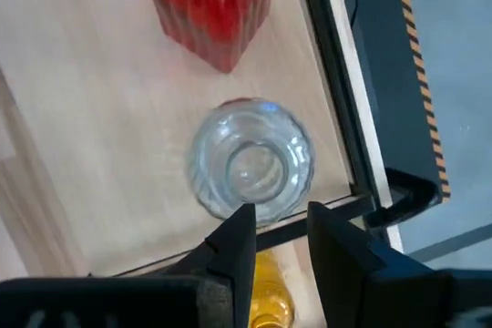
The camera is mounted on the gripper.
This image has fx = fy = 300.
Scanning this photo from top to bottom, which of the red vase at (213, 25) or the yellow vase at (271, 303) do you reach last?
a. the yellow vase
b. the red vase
a. the yellow vase
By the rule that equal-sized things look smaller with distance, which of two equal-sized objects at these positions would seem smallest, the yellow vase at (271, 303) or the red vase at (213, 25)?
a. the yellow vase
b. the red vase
a. the yellow vase
